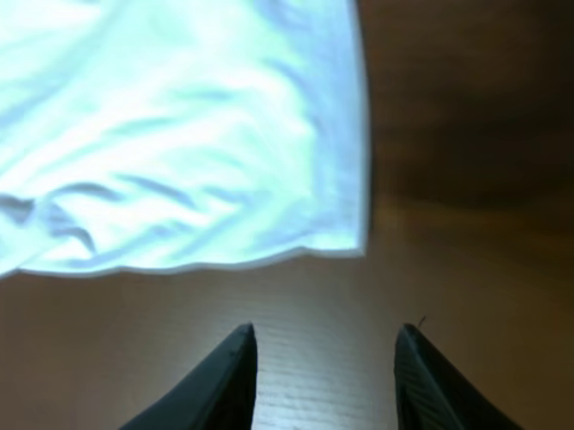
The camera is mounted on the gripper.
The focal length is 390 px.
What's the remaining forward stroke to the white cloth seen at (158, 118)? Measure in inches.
5.3 inches

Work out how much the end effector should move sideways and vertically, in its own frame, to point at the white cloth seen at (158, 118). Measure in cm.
9.0 centimeters to the left / 3.2 centimeters up

